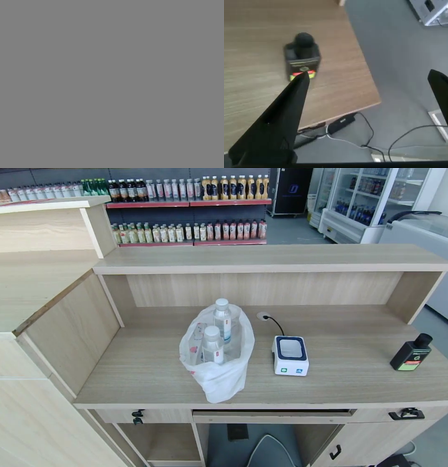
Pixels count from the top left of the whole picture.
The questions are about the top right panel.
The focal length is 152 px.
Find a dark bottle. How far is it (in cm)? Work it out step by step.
Pixel: (301, 56)
Edges: (284, 57), (320, 54)
Size in the image = sqrt((320 - 284)**2 + (57 - 54)**2) = 36 px
Actual size ~ 6.1 cm
Distance = focal length * actual size / size in the image = 152 * 6.1 / 36 = 25.8 cm
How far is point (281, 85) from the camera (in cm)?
33.4
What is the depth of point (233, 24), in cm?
33.5
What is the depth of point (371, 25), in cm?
156.8
